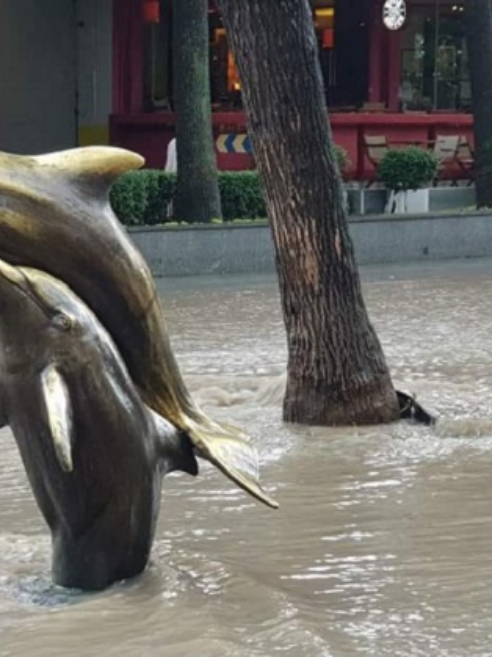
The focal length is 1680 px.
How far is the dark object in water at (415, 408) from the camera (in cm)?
1060.2
